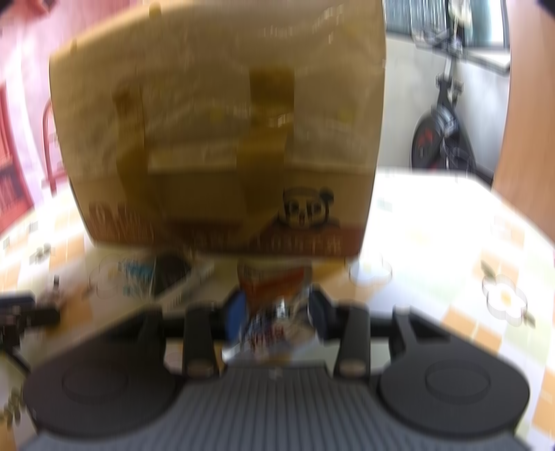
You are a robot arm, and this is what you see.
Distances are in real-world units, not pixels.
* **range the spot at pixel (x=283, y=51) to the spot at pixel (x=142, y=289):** 18.8 cm
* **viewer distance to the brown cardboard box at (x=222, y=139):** 17.0 cm
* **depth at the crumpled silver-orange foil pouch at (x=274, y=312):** 13.6 cm
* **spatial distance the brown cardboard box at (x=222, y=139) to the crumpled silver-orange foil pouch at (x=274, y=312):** 11.9 cm
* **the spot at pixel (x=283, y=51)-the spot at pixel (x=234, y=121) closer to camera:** the spot at pixel (x=283, y=51)
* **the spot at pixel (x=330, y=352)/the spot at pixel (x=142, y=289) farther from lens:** the spot at pixel (x=142, y=289)
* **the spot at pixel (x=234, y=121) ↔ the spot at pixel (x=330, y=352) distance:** 15.7 cm
